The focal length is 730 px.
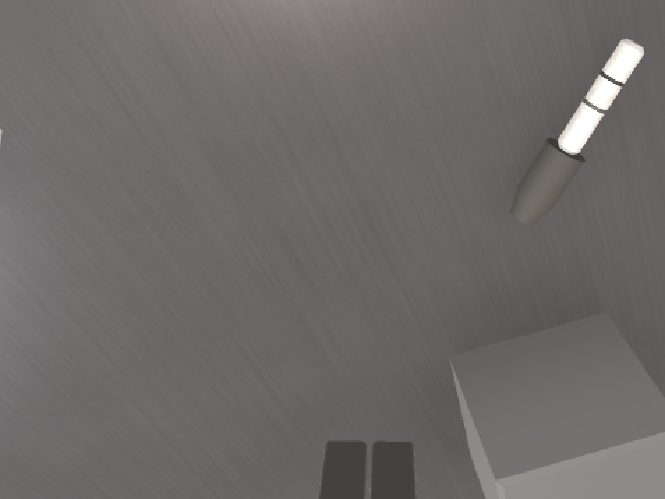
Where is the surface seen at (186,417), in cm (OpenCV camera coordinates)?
(-4.5, 5.2, 22.8)

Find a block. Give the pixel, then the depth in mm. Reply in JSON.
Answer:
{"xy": [570, 446], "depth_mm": 188}

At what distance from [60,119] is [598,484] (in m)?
0.16

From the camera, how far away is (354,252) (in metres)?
0.20

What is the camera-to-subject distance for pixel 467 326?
0.22m

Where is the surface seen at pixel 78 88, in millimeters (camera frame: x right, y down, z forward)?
(-57, -36, 168)

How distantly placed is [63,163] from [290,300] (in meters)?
0.07

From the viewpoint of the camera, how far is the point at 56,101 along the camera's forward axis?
6.66 inches

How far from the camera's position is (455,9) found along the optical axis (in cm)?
16.8

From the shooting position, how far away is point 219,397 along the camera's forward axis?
226 millimetres

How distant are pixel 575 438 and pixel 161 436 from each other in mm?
125

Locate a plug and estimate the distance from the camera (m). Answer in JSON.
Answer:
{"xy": [563, 149], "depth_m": 0.183}

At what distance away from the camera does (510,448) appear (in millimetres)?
193

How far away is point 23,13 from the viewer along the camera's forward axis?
0.519ft

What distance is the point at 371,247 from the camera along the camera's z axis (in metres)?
0.20
